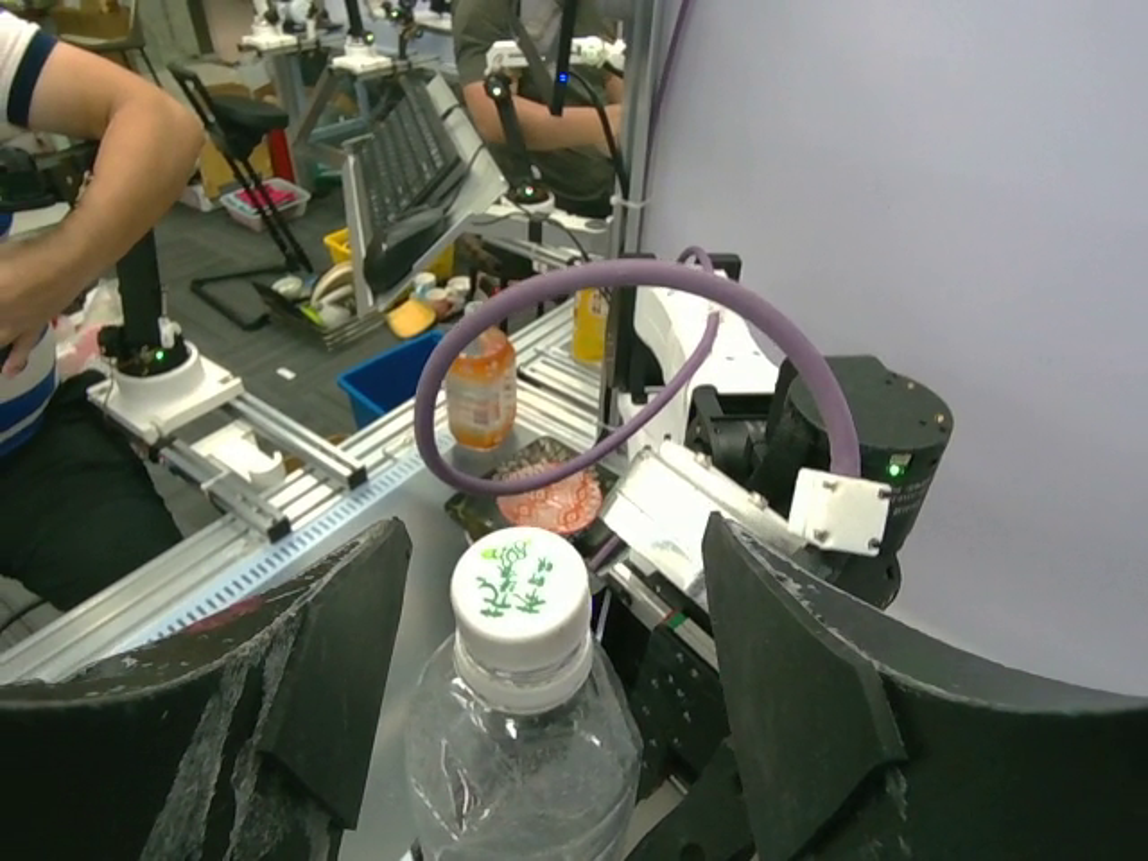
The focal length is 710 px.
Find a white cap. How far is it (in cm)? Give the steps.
Location: (521, 583)
Endpoints: (515, 527), (529, 712)
Size in pixels = √((529 - 515)² + (712 - 527)²) = 186 px
True size ≈ 3.9 cm
Distance = focal length × true size / size in pixels = 710 × 3.9 / 186 = 14.9 cm
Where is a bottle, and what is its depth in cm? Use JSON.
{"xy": [524, 743], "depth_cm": 15.6}
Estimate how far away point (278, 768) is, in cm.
8.2
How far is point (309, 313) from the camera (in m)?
2.529
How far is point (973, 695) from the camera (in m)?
0.064
